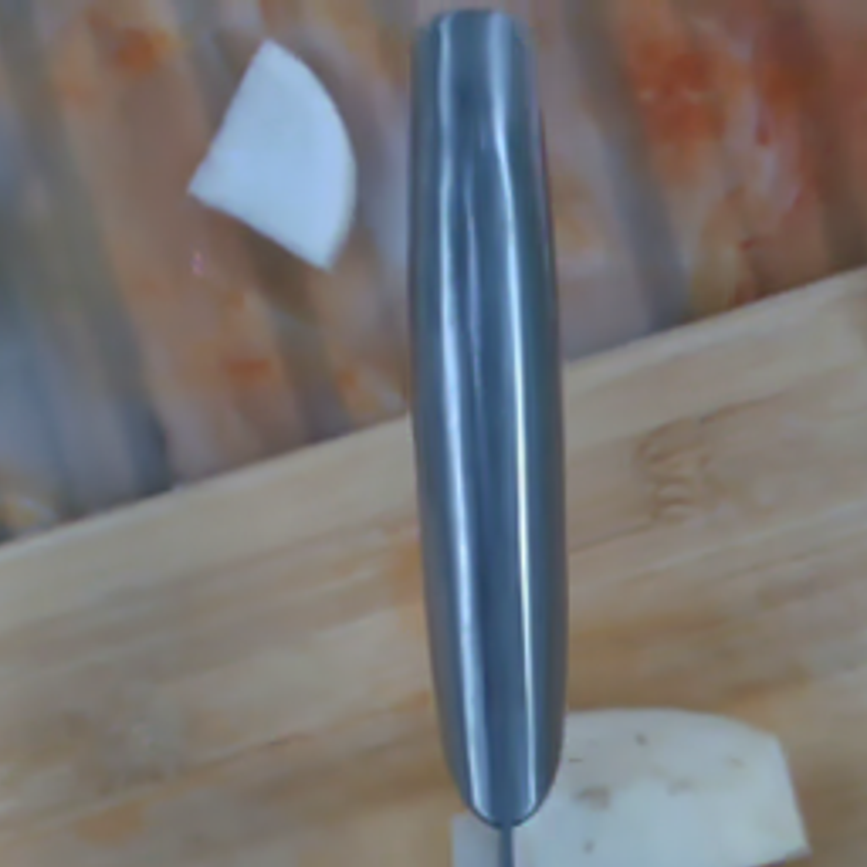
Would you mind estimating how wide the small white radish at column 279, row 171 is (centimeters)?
3.1
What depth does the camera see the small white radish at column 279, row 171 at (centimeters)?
33.1
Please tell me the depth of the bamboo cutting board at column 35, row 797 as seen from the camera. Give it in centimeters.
33.1
